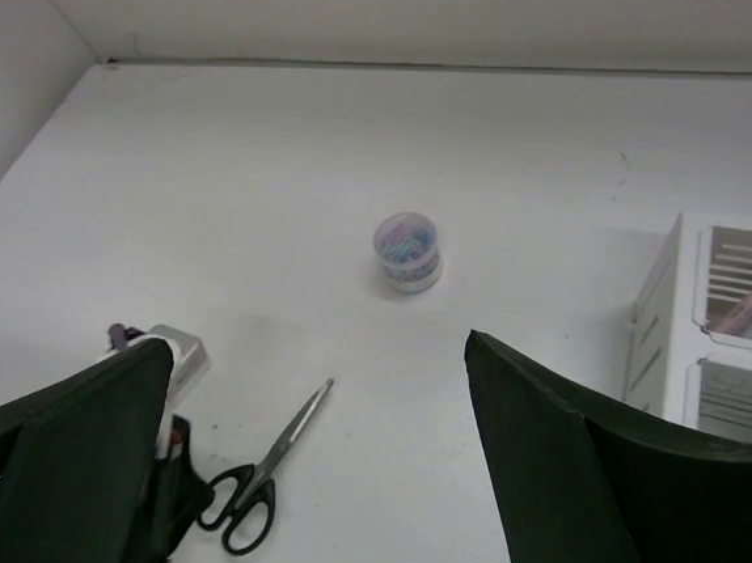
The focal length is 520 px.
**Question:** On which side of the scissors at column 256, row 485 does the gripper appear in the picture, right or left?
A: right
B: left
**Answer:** A

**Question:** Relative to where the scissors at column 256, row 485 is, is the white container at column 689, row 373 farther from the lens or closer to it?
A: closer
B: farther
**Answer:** A

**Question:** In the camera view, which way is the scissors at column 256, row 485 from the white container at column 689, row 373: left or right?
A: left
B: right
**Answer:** A

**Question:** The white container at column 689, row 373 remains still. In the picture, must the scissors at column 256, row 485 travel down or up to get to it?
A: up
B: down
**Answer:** A

